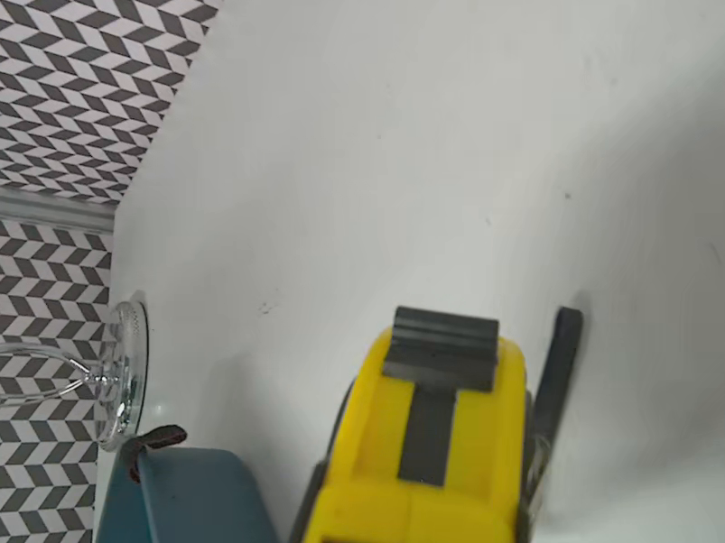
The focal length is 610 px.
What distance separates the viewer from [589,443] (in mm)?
171

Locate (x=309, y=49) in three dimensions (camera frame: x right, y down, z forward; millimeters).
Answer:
(-30, -119, 343)

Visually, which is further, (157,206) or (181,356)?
(157,206)

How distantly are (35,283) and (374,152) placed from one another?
0.651 metres

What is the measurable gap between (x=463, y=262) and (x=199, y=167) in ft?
1.045

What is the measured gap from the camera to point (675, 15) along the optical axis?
163 millimetres

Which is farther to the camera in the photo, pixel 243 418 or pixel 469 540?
pixel 243 418

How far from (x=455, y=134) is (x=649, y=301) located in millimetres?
98

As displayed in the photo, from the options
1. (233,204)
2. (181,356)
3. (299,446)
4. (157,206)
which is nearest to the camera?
(299,446)

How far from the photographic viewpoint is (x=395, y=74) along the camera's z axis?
0.270 m

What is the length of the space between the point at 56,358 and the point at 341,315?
0.607 meters

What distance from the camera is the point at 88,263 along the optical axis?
2.635ft

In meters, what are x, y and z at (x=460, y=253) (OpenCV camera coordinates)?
(0.036, -0.006, 0.224)

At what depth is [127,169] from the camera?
0.759 m

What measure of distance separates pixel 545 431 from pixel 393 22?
0.604 feet

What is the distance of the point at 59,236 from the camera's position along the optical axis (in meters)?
0.790

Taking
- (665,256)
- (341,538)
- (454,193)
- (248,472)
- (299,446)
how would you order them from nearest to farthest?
(341,538) → (665,256) → (454,193) → (299,446) → (248,472)

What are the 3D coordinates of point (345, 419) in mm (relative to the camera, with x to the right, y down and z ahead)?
(-2, 18, 80)

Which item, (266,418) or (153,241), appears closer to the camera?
(266,418)

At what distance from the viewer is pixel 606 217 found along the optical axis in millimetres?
175

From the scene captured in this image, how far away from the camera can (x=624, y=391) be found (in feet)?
0.543

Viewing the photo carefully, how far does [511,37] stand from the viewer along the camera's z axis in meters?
0.212

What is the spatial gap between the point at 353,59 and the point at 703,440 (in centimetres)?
22.5
